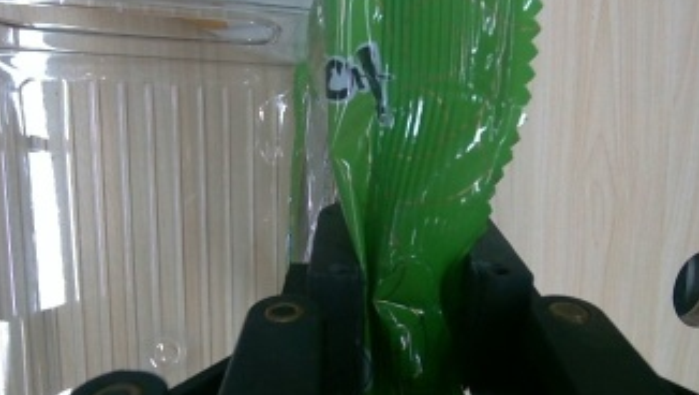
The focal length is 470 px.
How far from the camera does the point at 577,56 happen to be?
244 millimetres

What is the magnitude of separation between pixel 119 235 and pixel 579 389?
19.0 centimetres

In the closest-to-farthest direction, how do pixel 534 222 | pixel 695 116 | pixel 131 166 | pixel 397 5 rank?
1. pixel 397 5
2. pixel 131 166
3. pixel 534 222
4. pixel 695 116

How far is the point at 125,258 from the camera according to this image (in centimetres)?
19.8

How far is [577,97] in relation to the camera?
9.72 inches

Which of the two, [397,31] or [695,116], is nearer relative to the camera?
[397,31]

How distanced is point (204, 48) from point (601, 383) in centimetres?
19.0

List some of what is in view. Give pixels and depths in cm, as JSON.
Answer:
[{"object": "packet", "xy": [417, 147], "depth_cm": 7.5}]

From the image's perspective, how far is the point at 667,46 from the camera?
258 millimetres

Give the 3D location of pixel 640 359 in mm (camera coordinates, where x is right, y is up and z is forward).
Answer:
(38, -21, 59)

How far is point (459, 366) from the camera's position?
78mm

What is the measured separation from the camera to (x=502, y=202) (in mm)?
241

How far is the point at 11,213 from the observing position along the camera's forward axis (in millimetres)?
187

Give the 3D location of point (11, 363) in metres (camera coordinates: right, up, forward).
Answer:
(-0.139, -0.069, 0.191)

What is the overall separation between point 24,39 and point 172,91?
0.056 metres

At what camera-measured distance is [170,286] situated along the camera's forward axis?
20.4 centimetres

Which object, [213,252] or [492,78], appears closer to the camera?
[492,78]

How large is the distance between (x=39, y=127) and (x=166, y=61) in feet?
0.183
